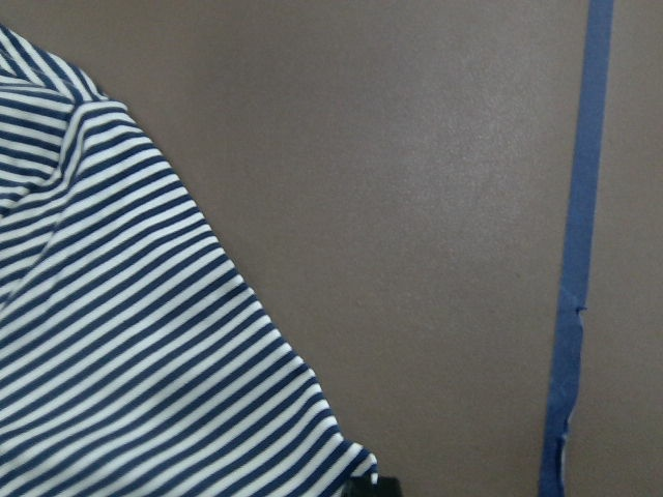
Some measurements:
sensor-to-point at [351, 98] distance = 7.7 in
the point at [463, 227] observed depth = 7.2 in
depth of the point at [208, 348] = 6.7 in
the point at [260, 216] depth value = 7.3 in
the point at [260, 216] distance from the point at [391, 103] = 2.8 in
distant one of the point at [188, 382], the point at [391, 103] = the point at [391, 103]
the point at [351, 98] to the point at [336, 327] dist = 3.7 in
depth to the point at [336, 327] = 6.9 in
